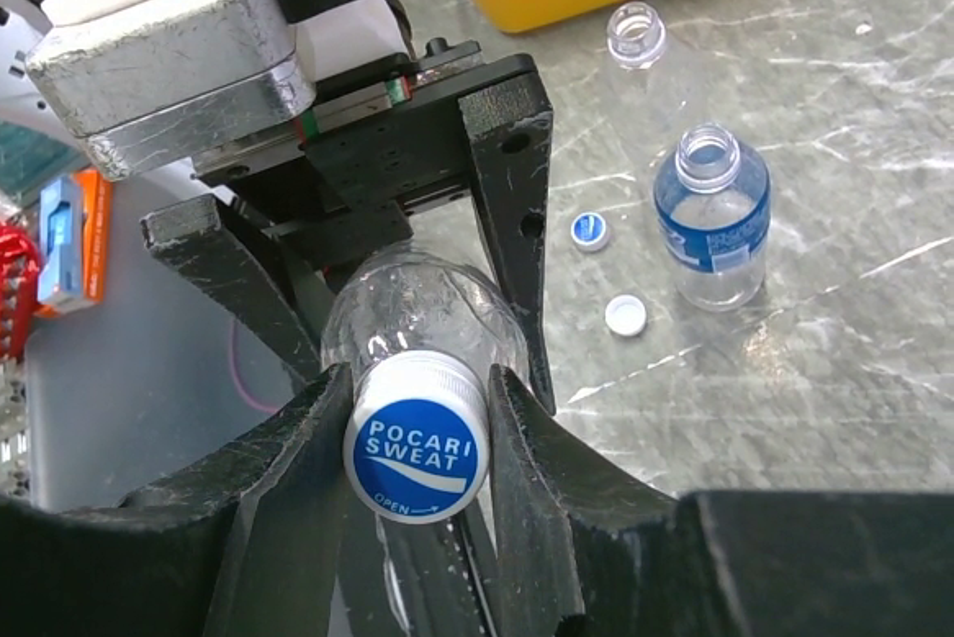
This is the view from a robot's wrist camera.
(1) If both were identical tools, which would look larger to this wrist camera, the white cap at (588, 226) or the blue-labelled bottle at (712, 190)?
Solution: the blue-labelled bottle
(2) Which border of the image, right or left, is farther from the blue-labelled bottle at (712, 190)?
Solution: left
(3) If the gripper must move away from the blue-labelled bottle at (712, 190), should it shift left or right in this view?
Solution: left
